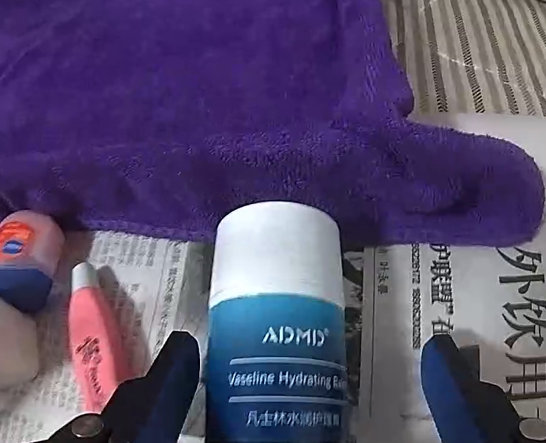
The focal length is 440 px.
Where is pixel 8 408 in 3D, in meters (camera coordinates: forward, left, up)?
(0.129, 0.099, -0.067)

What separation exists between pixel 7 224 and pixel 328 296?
12.5 cm

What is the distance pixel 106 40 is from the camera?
0.735 feet

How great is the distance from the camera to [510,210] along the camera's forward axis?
0.397 feet

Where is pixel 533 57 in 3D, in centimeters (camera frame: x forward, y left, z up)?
(17.6, -12.5, 8.1)

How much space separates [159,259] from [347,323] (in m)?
0.068

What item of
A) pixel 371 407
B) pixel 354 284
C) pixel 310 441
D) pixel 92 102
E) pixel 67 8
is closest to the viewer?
pixel 310 441

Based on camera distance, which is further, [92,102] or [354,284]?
[92,102]

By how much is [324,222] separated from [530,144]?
92mm

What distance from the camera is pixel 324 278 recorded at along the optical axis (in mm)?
105

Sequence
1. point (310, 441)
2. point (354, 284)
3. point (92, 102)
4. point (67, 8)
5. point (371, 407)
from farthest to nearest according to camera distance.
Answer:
1. point (67, 8)
2. point (92, 102)
3. point (354, 284)
4. point (371, 407)
5. point (310, 441)

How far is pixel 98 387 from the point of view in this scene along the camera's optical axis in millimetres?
118

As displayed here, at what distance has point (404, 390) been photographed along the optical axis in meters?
0.113

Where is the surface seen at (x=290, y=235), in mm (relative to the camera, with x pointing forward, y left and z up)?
(108, -4, -3)

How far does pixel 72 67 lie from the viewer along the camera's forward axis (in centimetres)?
21.6

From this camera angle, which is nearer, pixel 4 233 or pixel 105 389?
pixel 105 389

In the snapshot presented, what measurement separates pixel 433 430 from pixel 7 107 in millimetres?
255

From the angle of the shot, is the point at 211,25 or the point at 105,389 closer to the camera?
the point at 105,389

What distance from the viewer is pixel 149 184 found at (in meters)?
0.131

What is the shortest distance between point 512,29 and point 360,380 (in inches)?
7.50

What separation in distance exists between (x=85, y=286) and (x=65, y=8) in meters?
0.228

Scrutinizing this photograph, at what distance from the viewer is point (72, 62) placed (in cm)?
22.0

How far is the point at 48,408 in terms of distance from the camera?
0.127m
